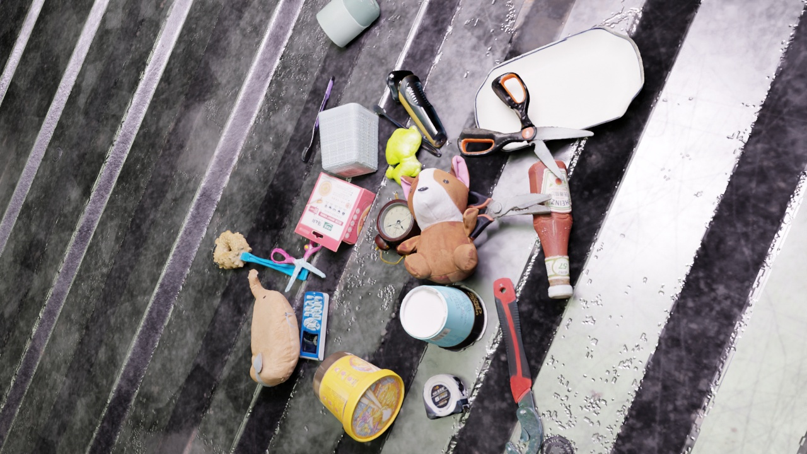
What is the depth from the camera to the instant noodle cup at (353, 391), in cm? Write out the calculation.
Opposite edges: (325, 358), (391, 424)
Physical size across the view ~ 15.2 cm
Size in pixels = sqrt((391 - 325)**2 + (424 - 358)**2) = 93 px
Focal length ~ 580 px
Depth = focal length * physical size / size in pixels = 580 * 15.2 / 93 = 94.8 cm
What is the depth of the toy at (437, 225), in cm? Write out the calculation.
Opposite edges: (456, 155), (453, 283)
Physical size across the view ~ 20.0 cm
Size in pixels = sqrt((456 - 453)**2 + (283 - 155)**2) = 128 px
Depth = focal length * physical size / size in pixels = 580 * 20.0 / 128 = 90.6 cm
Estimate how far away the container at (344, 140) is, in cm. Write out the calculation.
Opposite edges: (349, 103), (349, 177)
Physical size across the view ~ 13.9 cm
Size in pixels = 177 - 103 = 74 px
Depth = focal length * physical size / size in pixels = 580 * 13.9 / 74 = 108.9 cm
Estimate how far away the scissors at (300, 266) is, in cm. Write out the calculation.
Opposite edges: (273, 262), (319, 244)
Physical size across the view ~ 9.5 cm
Size in pixels = sqrt((319 - 273)**2 + (262 - 244)**2) = 49 px
Depth = focal length * physical size / size in pixels = 580 * 9.5 / 49 = 112.4 cm
